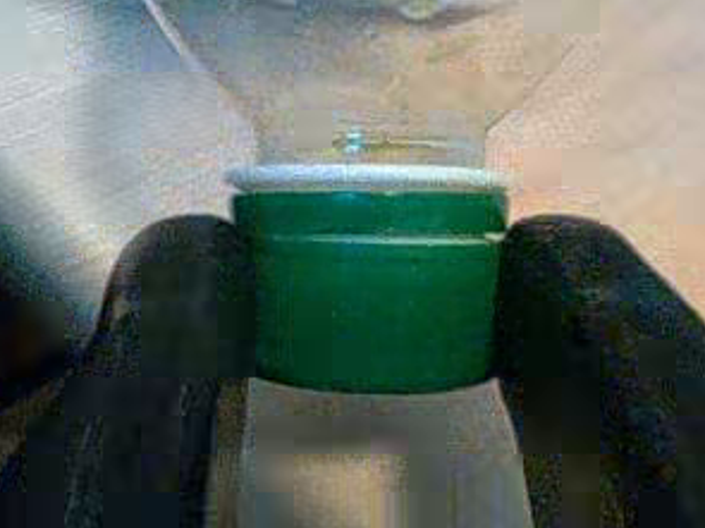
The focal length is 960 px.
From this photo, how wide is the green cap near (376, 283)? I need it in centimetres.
2.3 cm
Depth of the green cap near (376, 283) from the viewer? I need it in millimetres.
90 mm
